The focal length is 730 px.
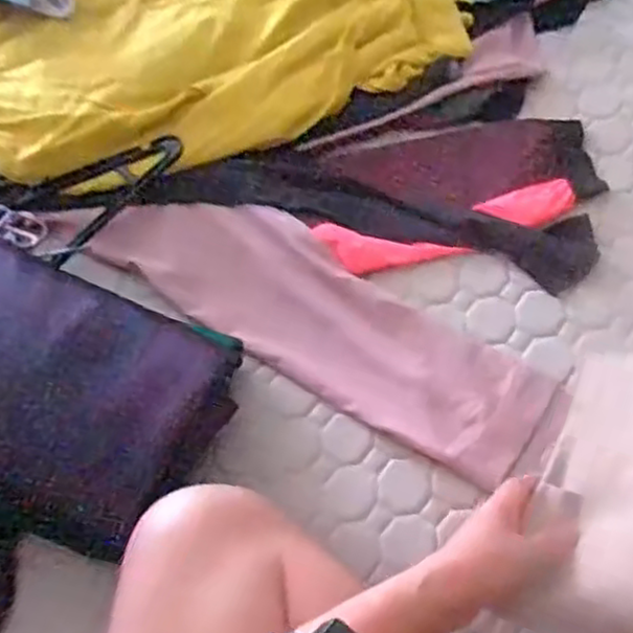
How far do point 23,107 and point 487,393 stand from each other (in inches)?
21.68

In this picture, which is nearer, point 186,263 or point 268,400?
point 268,400

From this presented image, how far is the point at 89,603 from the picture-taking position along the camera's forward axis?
626mm

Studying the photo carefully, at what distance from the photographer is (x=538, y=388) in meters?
0.63

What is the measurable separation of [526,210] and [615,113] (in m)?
0.17

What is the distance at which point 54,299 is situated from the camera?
660 millimetres

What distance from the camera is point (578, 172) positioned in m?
0.77

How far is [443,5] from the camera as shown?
2.801 feet

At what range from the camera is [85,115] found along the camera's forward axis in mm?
810

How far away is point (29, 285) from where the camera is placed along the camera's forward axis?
659 mm

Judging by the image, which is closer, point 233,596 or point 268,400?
point 233,596

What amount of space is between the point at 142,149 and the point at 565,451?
1.723ft

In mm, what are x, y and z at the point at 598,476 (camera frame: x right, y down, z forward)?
(204, 115, 491)

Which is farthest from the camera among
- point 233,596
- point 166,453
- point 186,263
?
point 186,263

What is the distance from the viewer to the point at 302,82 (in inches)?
32.41

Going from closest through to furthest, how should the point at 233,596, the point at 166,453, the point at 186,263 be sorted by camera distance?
the point at 233,596, the point at 166,453, the point at 186,263

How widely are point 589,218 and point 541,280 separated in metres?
0.08

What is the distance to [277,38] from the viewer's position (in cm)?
83.5

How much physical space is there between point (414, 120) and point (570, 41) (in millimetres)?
220

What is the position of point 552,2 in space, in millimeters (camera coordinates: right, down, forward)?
(283, -358, 896)

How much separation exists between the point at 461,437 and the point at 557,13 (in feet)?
1.81

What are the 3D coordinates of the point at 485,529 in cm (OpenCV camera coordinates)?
(11.3, 14.1, 45.3)

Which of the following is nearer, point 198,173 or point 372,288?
point 372,288
